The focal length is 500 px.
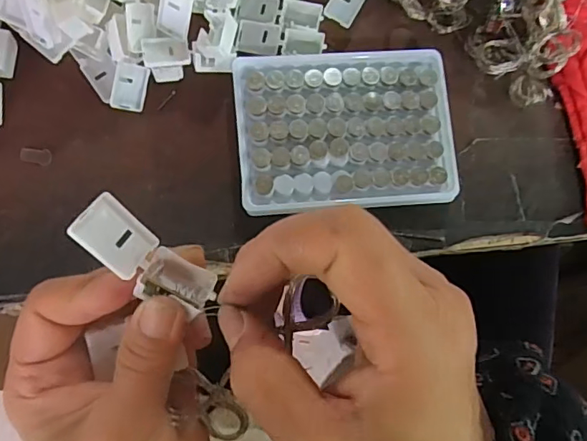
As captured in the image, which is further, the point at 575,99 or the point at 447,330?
the point at 575,99

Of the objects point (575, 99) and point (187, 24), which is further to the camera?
point (575, 99)

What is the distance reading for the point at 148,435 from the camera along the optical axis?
0.614 feet

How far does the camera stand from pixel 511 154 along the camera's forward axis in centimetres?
32.9

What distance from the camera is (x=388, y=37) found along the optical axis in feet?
1.100

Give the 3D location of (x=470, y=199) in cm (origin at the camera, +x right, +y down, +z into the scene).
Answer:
(11.3, -1.4, 32.2)

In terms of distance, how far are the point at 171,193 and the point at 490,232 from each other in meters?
0.202

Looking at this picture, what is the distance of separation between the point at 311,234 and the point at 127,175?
0.198 m

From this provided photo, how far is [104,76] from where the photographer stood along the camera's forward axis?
309mm

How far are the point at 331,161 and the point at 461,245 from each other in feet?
0.323

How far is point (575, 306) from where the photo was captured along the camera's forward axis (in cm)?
85.8

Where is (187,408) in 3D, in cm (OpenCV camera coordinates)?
(-4.7, 8.3, 22.2)

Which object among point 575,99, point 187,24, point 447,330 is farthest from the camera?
point 575,99

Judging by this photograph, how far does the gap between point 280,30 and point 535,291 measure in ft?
1.058

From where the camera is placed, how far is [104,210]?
0.582 ft

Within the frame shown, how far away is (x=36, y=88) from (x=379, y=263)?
26.9 centimetres

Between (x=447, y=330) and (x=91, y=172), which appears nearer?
(x=447, y=330)

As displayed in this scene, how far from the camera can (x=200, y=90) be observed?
316mm

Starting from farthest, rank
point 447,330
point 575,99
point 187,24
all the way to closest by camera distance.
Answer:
point 575,99 > point 187,24 > point 447,330

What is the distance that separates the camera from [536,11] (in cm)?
31.9

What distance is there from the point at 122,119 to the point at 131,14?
6.2cm

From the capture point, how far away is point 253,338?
16.9 centimetres

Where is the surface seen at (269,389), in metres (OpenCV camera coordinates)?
(-0.008, 0.054, 0.160)
